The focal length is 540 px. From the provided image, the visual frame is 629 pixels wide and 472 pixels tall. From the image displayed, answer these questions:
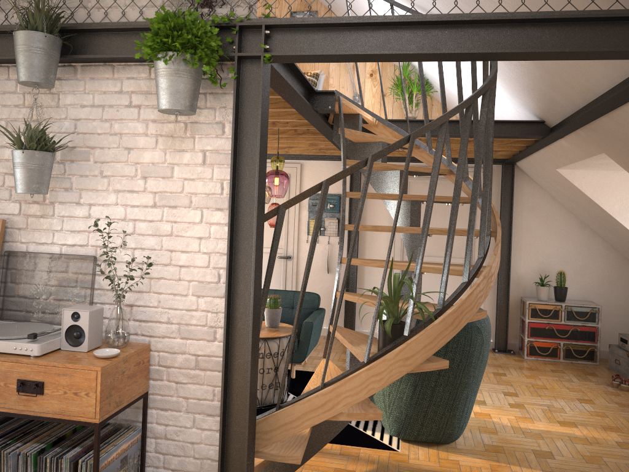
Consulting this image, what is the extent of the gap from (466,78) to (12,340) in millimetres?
4424

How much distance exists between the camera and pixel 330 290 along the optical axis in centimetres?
732

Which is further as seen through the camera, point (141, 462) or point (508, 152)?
point (508, 152)

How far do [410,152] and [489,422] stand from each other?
9.00 feet

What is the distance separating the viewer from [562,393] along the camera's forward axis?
5.24m

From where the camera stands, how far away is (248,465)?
99.6 inches

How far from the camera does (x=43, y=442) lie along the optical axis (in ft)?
7.99

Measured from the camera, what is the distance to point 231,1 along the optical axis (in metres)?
2.64

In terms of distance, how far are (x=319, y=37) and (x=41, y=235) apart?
1.73 m

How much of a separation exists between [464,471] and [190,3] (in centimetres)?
325

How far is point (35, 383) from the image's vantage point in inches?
89.7

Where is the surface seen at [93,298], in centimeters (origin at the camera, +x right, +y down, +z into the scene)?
(-111, 43, 272)

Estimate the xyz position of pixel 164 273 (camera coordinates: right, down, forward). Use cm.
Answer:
(-74, 30, 269)

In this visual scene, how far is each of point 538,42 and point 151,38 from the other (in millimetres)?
1674

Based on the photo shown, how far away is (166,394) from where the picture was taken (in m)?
2.68

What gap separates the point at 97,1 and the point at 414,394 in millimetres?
3147

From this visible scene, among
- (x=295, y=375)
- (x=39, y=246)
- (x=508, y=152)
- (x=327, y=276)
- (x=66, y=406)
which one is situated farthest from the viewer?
(x=327, y=276)

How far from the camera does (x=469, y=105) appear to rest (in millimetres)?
3040

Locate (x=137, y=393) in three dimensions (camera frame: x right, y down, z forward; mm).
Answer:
(-831, 847, 2560)

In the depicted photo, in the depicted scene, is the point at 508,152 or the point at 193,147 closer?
the point at 193,147

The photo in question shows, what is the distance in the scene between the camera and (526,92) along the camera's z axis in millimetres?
4349

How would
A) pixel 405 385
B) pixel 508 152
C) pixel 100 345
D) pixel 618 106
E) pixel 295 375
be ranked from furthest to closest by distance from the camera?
pixel 508 152
pixel 295 375
pixel 405 385
pixel 618 106
pixel 100 345
